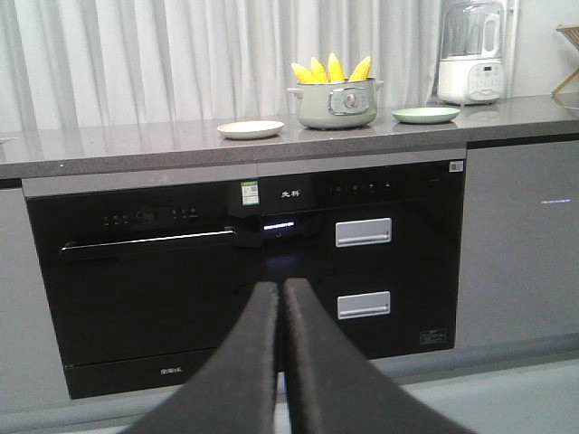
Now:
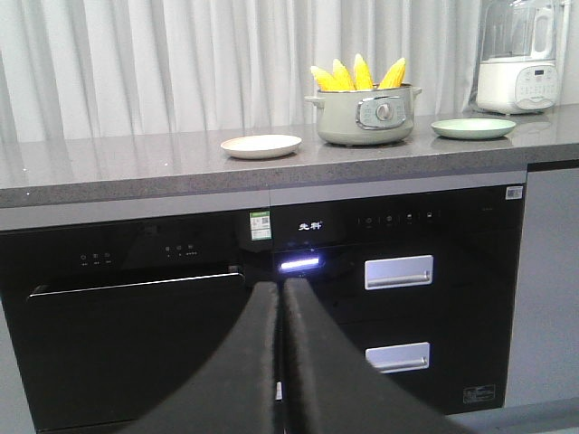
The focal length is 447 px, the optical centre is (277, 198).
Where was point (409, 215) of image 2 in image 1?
[371, 185]
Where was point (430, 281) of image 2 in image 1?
[389, 240]
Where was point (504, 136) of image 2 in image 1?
[450, 121]
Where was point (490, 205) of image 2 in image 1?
[437, 177]
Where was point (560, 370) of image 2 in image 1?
[501, 317]
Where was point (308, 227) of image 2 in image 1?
[289, 194]
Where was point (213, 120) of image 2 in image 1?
[208, 110]
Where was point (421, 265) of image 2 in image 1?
[381, 226]
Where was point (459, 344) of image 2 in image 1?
[414, 293]
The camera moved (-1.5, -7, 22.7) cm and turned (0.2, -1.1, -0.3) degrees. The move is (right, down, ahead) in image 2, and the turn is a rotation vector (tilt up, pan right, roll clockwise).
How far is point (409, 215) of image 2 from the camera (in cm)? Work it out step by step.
Same point in image 1: (371, 185)
Lens distortion: small
Corrected for the turn = (371, 185) rotated by (-0.2, 1.1, 0.3) degrees = (380, 187)
Disparity in x = 380 − 409 = -29 px
Pixels from centre = 380 − 277 = 103 px
Depth = (focal length × move right − pixels from centre × move ahead) / disparity = (447 × (-1.5) − 103 × 22.7) / (-29) = (-670.5 − 2338.1) / (-29) = -3008.6 / (-29) = 103.7 cm
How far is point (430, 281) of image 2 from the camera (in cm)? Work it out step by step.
Same point in image 1: (389, 240)
Lens distortion: small
Corrected for the turn = (389, 240) rotated by (-0.2, 1.1, 0.3) degrees = (398, 242)
Disparity in y = 242 − 281 = -39 px
Pixels from centre = 242 − 198 = 44 px
Depth = (focal length × move down − pixels from centre × move ahead) / disparity = (447 × (-7) − 44 × 22.7) / (-39) = (-3129 − 998.8) / (-39) = -4127.8 / (-39) = 105.8 cm
